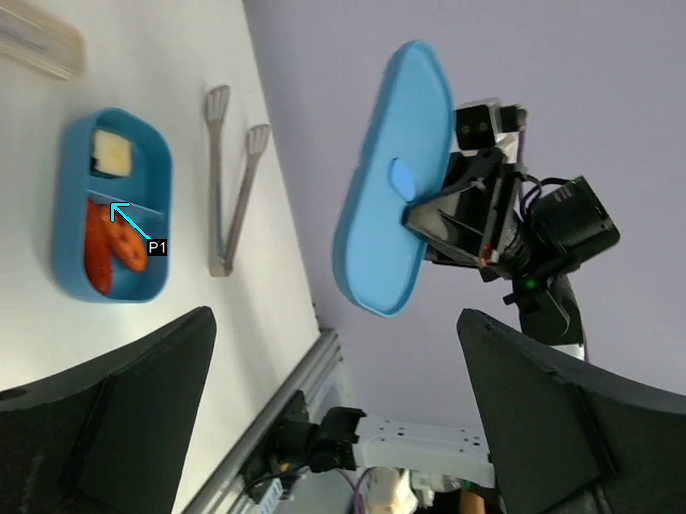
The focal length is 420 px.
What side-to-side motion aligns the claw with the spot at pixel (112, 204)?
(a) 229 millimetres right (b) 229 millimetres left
b
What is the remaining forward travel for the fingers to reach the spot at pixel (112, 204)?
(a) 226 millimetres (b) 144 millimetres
a
